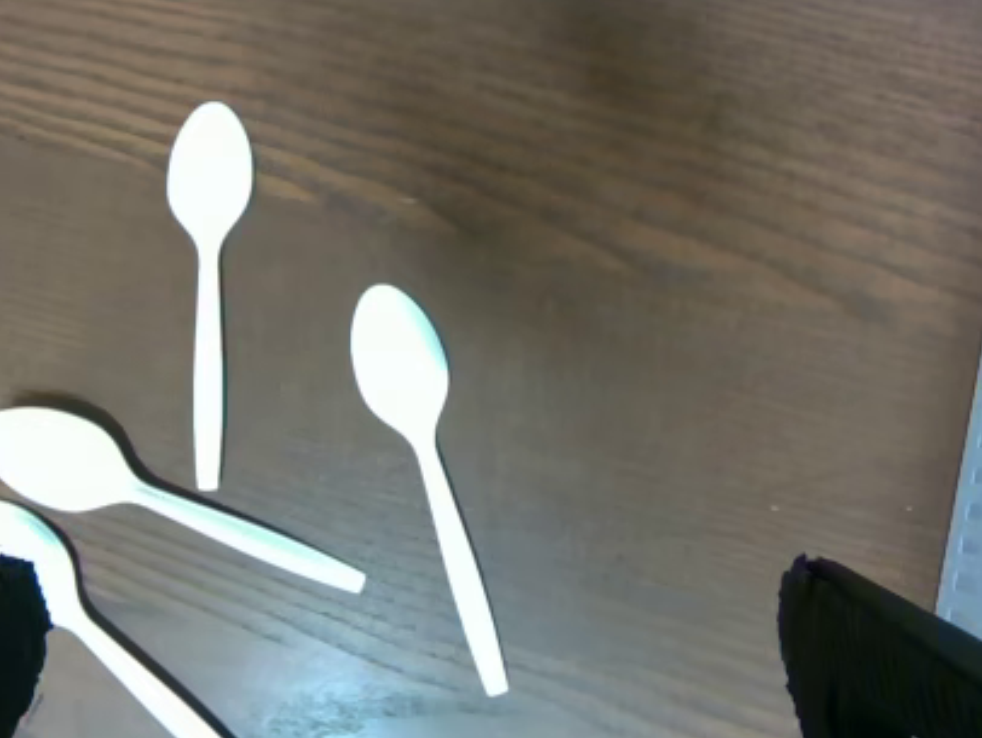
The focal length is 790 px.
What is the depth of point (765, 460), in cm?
31.2
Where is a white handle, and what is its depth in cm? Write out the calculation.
Pixel: (458, 555)
Opposite edges: (425, 445), (498, 693)
Size in pixels = sqrt((498 - 425)**2 + (693 - 445)**2) = 259 px
Actual size ~ 10.1 cm
Distance from the camera = focal length * actual size / size in pixels = 790 * 10.1 / 259 = 30.8 cm
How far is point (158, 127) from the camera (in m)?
0.351
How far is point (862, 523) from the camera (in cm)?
30.7
